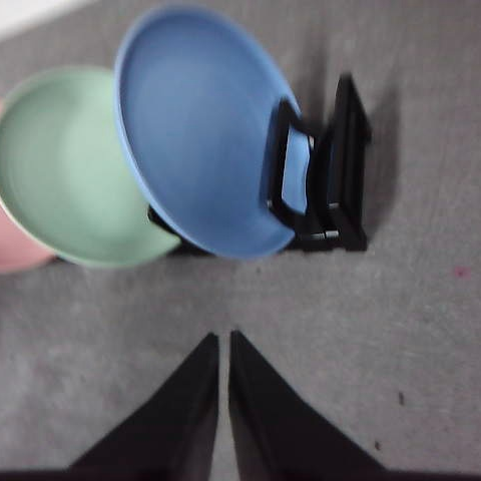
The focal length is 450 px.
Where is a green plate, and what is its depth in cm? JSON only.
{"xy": [64, 182], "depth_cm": 42.2}
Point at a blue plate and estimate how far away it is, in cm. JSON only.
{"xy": [199, 87], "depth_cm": 35.5}
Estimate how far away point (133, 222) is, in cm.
43.5
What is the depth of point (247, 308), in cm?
39.2
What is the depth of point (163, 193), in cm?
31.7
